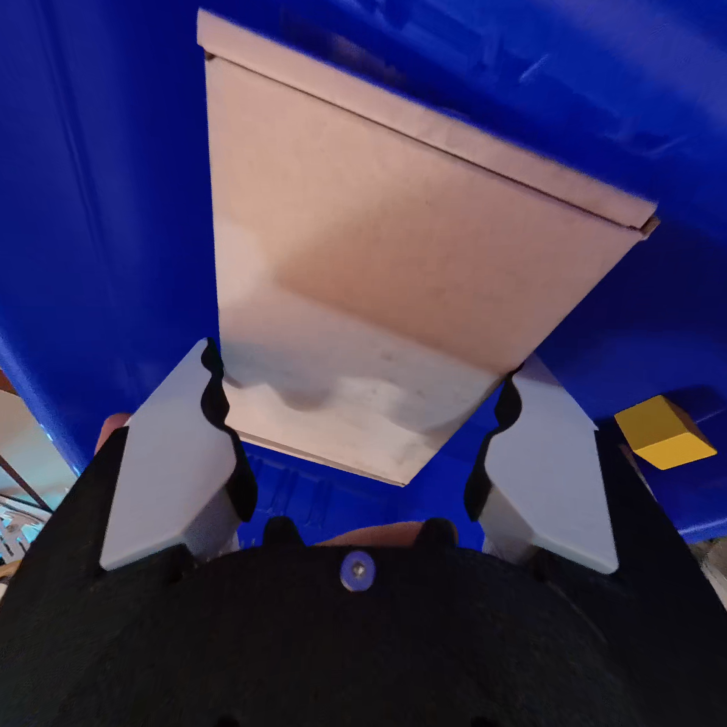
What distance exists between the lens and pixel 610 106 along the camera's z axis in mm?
48

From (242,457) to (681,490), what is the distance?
0.754 ft

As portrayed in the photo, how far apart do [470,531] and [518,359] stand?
0.517 feet

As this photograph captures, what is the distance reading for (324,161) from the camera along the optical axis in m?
0.070

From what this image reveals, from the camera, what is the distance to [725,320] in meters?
0.132

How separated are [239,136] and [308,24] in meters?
0.027

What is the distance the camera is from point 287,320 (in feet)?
0.337

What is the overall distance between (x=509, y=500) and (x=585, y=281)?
0.197ft

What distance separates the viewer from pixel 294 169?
2.84 inches

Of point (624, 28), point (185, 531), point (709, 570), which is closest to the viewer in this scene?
point (624, 28)

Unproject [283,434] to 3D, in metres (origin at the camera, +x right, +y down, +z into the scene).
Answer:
(-0.039, 0.035, 0.150)

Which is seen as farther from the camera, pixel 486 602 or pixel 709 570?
pixel 709 570

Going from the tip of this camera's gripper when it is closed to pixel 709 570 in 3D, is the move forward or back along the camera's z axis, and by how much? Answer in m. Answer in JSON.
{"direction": "forward", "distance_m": 0.443}

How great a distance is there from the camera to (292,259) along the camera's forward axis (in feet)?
0.288

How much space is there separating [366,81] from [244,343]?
84 mm

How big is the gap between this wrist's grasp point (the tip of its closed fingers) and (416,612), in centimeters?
11.9

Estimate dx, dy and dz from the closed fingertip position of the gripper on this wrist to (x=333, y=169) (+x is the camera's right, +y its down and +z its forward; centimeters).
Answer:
(-0.7, -3.1, -8.2)

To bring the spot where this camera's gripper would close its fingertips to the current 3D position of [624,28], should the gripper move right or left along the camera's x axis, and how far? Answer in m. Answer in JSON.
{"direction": "right", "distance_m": 0.032}

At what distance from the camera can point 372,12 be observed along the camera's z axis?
0.051m

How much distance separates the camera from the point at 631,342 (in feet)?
0.484

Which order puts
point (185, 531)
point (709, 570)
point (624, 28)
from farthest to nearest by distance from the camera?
point (709, 570) → point (185, 531) → point (624, 28)

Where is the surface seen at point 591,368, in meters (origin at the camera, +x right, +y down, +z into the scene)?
(0.120, 0.002, 0.161)

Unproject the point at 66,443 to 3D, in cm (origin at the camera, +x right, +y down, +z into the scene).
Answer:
(-9.4, 2.5, 9.6)

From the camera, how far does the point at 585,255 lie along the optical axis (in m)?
0.076

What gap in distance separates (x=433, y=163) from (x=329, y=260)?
35mm

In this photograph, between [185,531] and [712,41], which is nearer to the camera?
[712,41]
